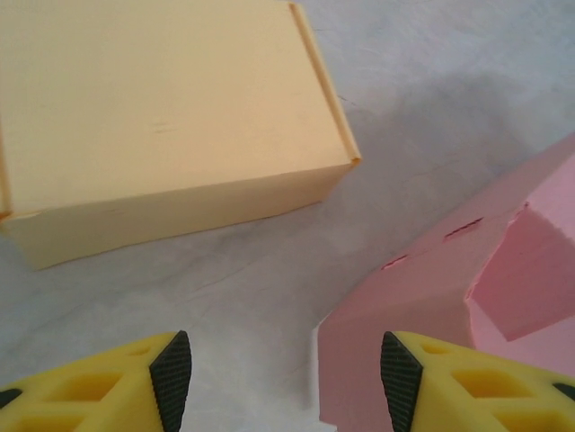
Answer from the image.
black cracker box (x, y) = no black cracker box in view
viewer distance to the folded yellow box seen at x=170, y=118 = 14 cm
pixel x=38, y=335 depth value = 14 cm
